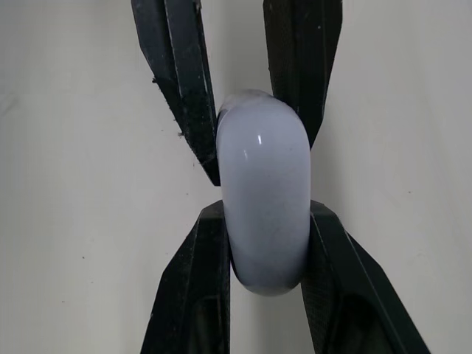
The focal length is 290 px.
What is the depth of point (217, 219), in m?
0.076
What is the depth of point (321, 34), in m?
0.069
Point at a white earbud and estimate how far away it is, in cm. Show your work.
Location: (262, 145)
Opposite edges: (222, 192), (309, 192)
Size in pixels = 309 - 222 = 87 px
Actual size ~ 2.0 cm
Distance = focal length * actual size / size in pixels = 290 * 2.0 / 87 = 6.7 cm
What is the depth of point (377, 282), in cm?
6.1
